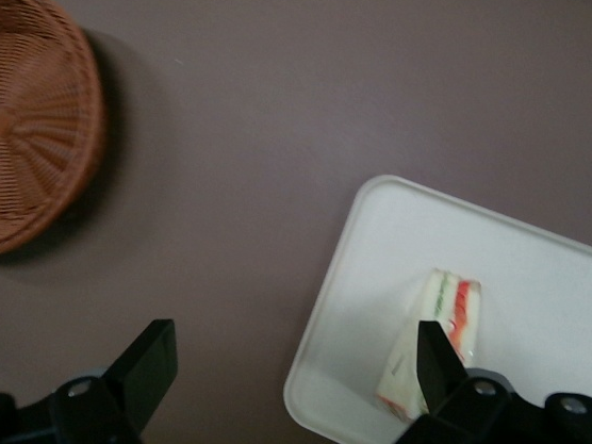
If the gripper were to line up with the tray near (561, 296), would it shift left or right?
right

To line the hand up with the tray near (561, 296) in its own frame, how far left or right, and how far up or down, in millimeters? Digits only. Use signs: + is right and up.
(233, -83)

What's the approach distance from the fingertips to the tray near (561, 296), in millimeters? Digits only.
216

